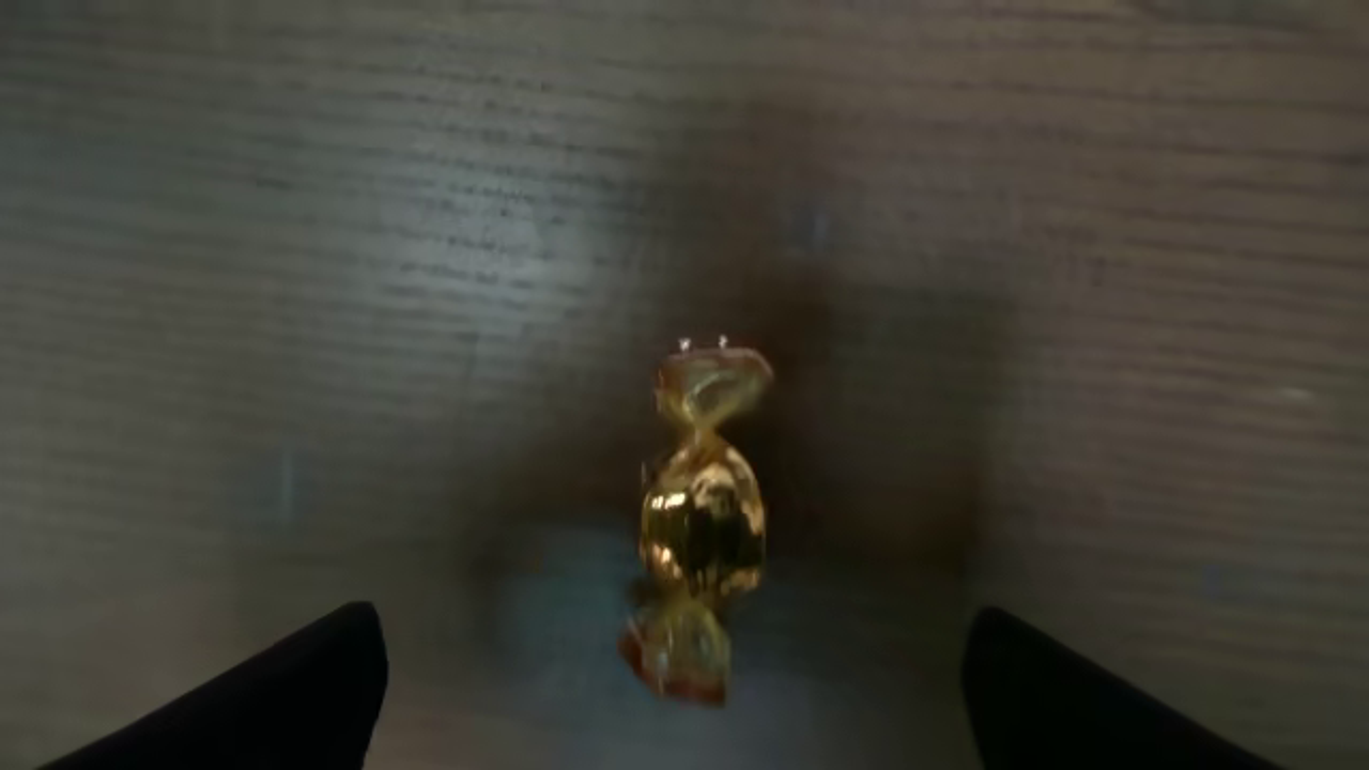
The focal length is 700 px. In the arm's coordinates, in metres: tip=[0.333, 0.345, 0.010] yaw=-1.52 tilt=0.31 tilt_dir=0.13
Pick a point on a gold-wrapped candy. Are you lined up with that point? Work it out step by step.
Gold-wrapped candy: pixel (704, 510)
Where the gripper would land: (684, 581)
Gap right in the picture ≈ 0.003 m
Gap up in the picture ≈ 0.011 m
Picture right, in the arm's axes = (cos(yaw), sin(yaw)) = (cos(-1.52), sin(-1.52)) = (0.051, -0.999)
Picture up, in the arm's axes = (-sin(yaw), cos(yaw)) = (0.999, 0.051)
Move = gap right * picture right + gap up * picture up = 0.003 * (0.051, -0.999) + 0.011 * (0.999, 0.051) = (0.011, -0.002) m
New position = tip + move = (0.333, 0.345) + (0.011, -0.002) = (0.344, 0.343) m
Length of the move = sqrt(0.011^2 + (-0.002)^2) = 0.011 m
Lined up (within 0.02 m)? 0.011 < 0.02, so yes
